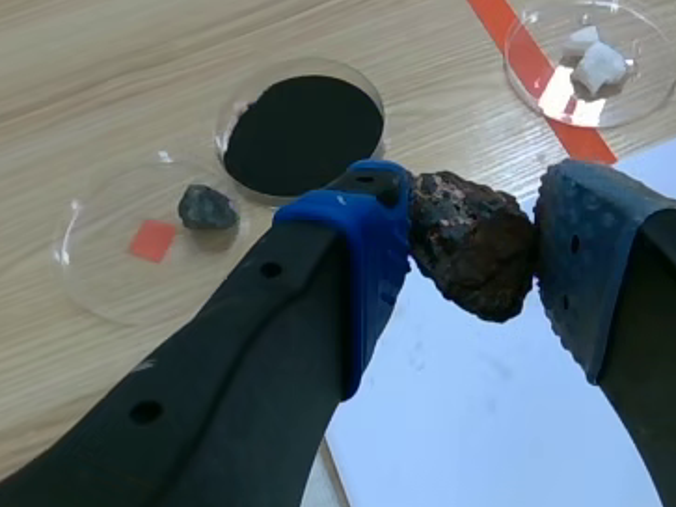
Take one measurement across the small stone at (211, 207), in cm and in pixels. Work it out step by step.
Physical span ~ 2.6 cm
Endpoints: (177, 207), (231, 207)
Span in pixels = 231 - 177 = 54 px
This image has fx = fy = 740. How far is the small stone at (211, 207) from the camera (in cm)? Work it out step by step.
Depth = focal length * physical span / span in pixels = 740 * 2.6 / 54 = 35.6 cm
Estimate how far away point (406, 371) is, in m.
0.319
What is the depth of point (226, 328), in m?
0.090
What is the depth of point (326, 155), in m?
0.380
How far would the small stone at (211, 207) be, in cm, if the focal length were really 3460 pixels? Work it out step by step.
Depth = focal length * physical span / span in pixels = 3460 * 2.6 / 54 = 166.6 cm
